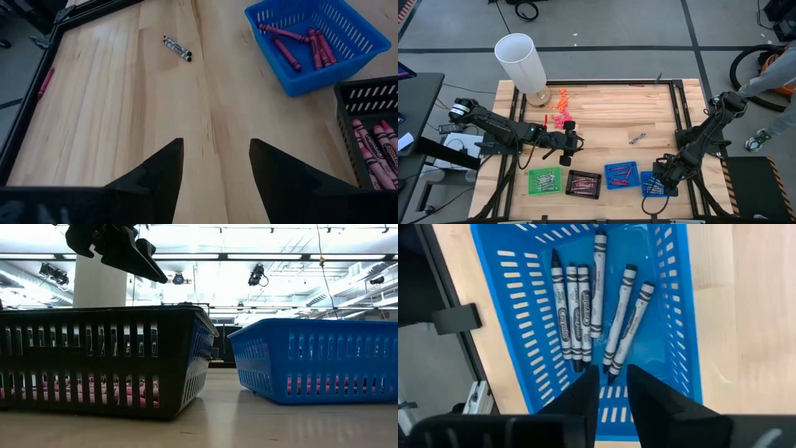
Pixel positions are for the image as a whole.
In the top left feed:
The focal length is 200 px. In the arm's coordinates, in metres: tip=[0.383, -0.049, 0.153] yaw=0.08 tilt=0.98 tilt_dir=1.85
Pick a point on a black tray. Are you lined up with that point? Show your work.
Black tray: at (373, 146)
Spot straight below the gripper: (249, 201)
Error right in the image ≈ 0.139 m
Error up in the image ≈ 0.044 m
Image right, in the arm's axes = (cos(yaw), sin(yaw)) = (cos(0.08), sin(0.08)) = (0.997, 0.080)
Image up, in the arm's axes = (-sin(yaw), cos(yaw)) = (-0.080, 0.997)
Move = error right * image right + error up * image up = 0.139 * (0.997, 0.080) + 0.044 * (-0.080, 0.997) = (0.135, 0.055) m
New position = tip + move = (0.383, -0.049) + (0.135, 0.055) = (0.518, 0.006) m
Distance to move = sqrt(0.135^2 + 0.055^2) = 0.146 m
Lined up (within 0.02 m)? 0.146 >= 0.02, so no
